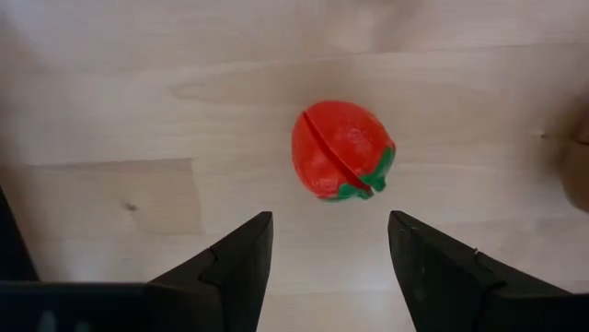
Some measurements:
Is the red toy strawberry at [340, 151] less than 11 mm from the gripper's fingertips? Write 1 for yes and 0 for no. 0
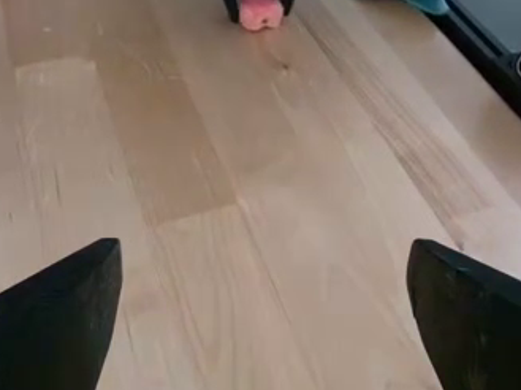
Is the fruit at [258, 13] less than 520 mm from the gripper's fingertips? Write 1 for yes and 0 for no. 1
